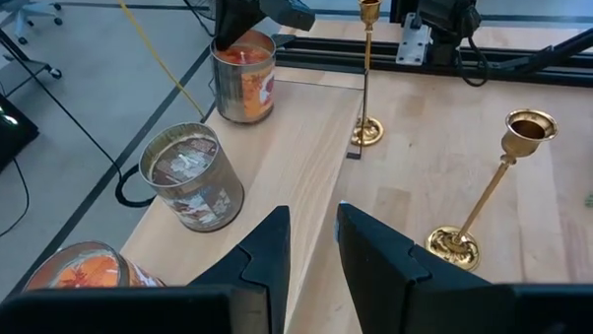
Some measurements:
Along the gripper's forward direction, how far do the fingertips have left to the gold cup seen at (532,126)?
Close to 14.4 cm.
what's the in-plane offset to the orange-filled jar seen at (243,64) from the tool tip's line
The offset is 5.2 cm to the left and 3.4 cm up.
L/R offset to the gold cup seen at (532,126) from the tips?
It's 18.6 cm to the right.
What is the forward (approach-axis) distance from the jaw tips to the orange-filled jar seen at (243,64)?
27.0 cm or so.
